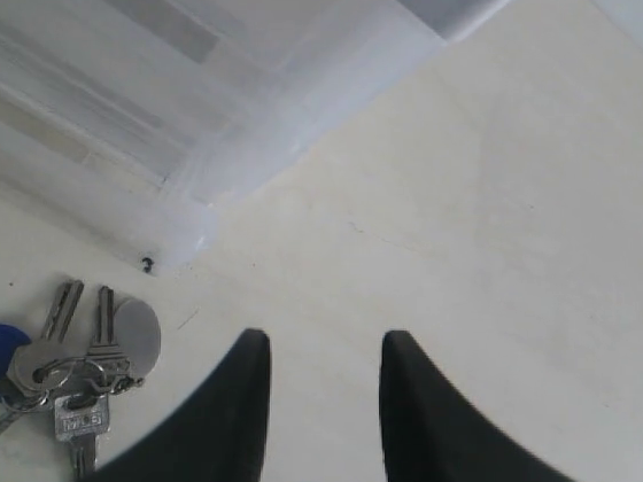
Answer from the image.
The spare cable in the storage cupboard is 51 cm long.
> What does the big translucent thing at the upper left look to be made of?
It looks like it's made of clear or frosted plastic.
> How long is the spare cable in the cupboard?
51 cm
> Give the depth of the surface at (551, 460) relative to the camera. I need it in mm.
Roughly 414 mm
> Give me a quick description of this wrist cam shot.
Two dark gripper fingers point at a pale, lightly marked surface with a bunch of keys at the lower left and a translucent plastic-looking object at the upper left.
> Figure out whether the surface at (369, 295) or the surface at (161, 207) is nearer the camera.
The surface at (161, 207)
> Report the depth difference of the surface at (337, 157) with respect to the surface at (307, 410). I need it in mm.
Roughly 54 mm
> What distance separates the keys at (75, 375) from the camera (mm)?
Roughly 273 mm
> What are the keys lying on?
The keys are lying on a pale, off-white surface.
